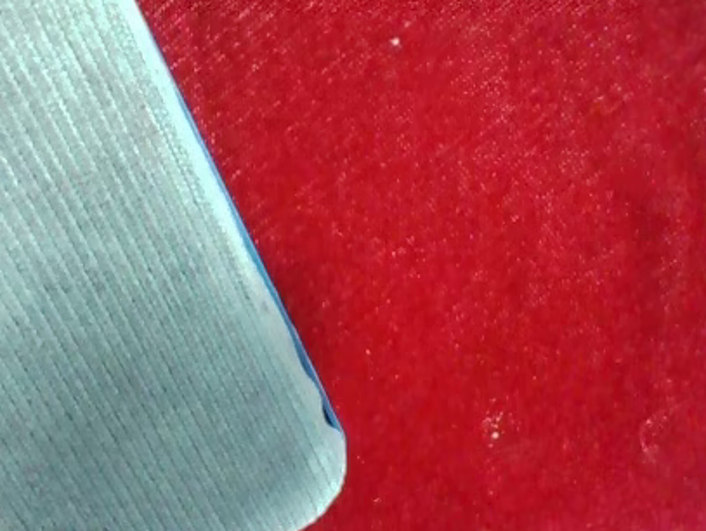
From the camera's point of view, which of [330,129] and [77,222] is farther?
[330,129]

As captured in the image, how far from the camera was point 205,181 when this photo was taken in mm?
148

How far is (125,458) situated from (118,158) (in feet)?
0.15

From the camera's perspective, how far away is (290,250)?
174 mm

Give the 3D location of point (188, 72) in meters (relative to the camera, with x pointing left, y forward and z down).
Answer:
(0.025, 0.160, -0.029)

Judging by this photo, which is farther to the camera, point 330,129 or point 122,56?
point 330,129

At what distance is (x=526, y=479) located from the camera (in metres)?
0.20

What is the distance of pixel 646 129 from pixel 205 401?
8.7cm

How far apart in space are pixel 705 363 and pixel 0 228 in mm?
129

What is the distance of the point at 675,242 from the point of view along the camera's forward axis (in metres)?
0.19

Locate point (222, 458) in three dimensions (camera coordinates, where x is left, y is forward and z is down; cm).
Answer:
(2.0, 16.0, 2.9)

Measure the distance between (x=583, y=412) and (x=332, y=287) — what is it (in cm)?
5.5

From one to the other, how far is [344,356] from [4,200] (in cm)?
6.6

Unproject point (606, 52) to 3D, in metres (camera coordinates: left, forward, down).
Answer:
(-0.041, 0.175, -0.035)

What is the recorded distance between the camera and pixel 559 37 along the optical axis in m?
0.17

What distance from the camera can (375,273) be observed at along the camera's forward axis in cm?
17.9

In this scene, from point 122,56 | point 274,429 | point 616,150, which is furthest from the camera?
point 616,150

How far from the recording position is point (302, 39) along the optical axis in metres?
0.16

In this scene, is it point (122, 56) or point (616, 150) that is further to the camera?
point (616, 150)

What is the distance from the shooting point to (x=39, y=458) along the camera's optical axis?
6.05 inches

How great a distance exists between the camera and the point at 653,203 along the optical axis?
18.7 cm

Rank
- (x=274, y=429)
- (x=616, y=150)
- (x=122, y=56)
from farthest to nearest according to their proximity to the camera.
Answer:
(x=616, y=150), (x=274, y=429), (x=122, y=56)

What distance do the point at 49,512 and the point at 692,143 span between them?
0.398 feet
